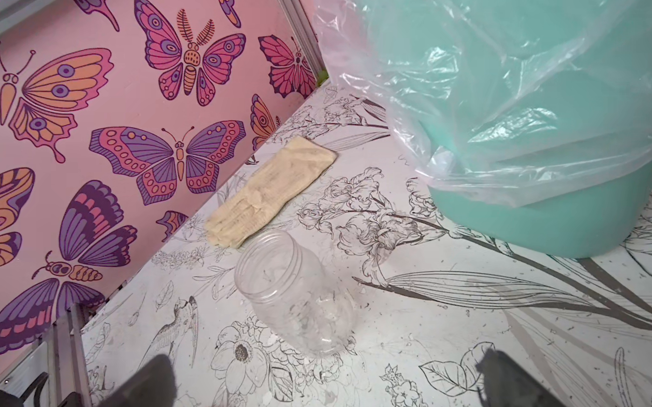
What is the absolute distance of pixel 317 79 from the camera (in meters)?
0.83

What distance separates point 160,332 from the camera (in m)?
0.47

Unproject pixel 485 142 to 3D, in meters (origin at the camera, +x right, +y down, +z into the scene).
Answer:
(0.101, -0.036, 0.199)

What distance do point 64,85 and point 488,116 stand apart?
0.64m

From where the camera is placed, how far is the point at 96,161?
576mm

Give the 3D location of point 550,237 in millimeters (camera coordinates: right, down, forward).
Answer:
(194, 27, 272)

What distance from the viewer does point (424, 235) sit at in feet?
1.22

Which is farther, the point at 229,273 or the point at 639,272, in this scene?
the point at 229,273

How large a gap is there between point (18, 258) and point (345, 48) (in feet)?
2.18

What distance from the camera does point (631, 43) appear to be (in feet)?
0.44

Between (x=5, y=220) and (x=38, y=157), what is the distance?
0.355ft

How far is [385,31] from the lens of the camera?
18.5 centimetres

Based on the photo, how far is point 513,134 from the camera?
187 mm

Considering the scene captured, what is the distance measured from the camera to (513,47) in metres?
0.15

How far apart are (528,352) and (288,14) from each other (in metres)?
0.75

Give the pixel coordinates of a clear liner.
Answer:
[370, 65]

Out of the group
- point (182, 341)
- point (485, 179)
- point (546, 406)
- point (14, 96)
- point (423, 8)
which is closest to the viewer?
point (546, 406)

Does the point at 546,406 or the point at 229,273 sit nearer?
the point at 546,406
